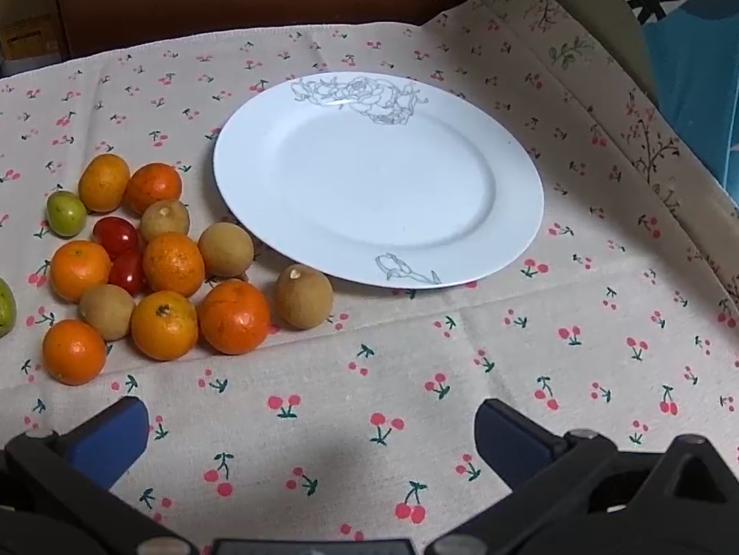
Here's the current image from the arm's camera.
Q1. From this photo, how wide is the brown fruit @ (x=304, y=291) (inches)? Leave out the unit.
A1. 1.1

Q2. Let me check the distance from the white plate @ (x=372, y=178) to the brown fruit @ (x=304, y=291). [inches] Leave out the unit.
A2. 4.4

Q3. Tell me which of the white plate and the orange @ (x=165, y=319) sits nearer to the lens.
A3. orange

